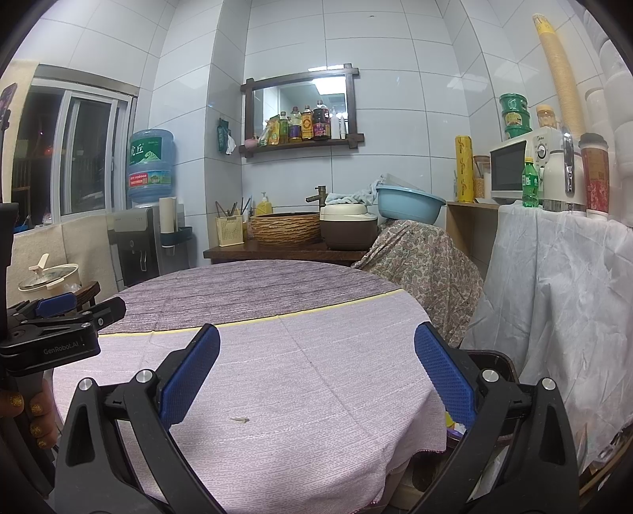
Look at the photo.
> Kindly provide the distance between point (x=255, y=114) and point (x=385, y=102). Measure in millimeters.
About 833 millimeters apart.
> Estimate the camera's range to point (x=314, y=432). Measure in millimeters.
Estimated at 190 millimeters.
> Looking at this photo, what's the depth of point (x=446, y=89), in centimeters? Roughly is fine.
Depth: 110 centimeters.
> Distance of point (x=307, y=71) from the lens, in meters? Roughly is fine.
Close to 1.23 meters.
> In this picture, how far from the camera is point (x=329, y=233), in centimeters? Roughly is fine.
The depth is 98 centimeters.
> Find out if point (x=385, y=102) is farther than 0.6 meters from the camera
Yes.
